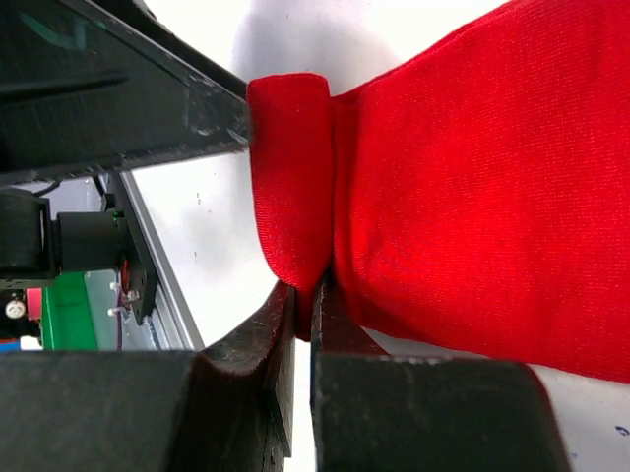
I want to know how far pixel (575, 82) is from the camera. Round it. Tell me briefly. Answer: Estimated at 8cm.
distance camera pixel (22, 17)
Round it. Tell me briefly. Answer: 10cm or so.
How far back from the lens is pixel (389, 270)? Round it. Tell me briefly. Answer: Around 12cm.
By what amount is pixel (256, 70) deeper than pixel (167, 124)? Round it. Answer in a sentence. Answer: It's 9cm farther away.
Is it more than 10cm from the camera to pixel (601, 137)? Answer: nope
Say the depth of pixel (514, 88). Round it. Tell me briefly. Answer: About 9cm.
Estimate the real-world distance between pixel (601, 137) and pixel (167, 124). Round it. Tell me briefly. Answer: About 10cm.
